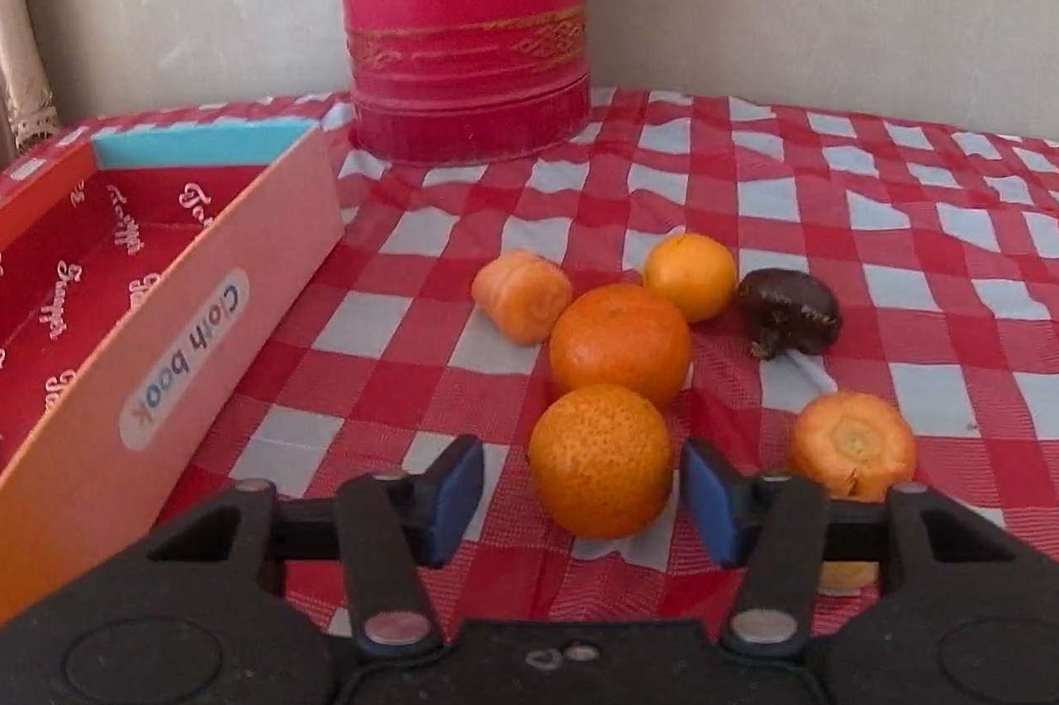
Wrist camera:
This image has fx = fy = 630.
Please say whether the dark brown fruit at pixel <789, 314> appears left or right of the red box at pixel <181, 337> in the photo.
Right
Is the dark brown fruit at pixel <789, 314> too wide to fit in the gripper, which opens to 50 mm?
No
